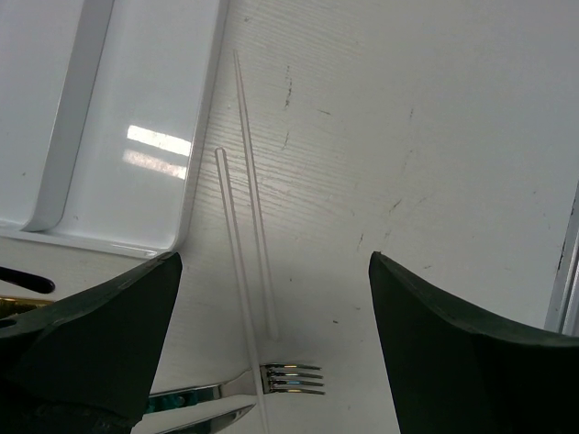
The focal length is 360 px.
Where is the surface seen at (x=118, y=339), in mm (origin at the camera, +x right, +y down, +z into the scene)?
(-47, 33, 97)

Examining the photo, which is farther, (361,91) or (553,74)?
(553,74)

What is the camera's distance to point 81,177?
0.882ft

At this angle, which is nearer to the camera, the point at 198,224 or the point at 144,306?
the point at 144,306

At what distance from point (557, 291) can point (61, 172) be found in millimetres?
428

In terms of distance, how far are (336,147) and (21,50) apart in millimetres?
247

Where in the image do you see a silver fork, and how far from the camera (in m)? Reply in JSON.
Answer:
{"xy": [294, 376], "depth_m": 0.291}

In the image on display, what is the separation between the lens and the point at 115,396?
3.77 inches

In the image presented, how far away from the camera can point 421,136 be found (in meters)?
0.307

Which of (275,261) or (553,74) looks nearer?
(275,261)

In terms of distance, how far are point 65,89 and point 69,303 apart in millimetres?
232

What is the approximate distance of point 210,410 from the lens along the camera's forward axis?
28.2 cm

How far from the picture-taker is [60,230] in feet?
0.873

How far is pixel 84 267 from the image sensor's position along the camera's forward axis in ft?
0.891

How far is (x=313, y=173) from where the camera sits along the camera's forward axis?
295mm

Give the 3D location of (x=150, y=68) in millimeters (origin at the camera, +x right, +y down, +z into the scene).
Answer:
(-107, -115, 277)

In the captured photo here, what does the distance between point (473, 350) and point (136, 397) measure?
97 mm

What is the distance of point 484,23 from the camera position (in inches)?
12.42
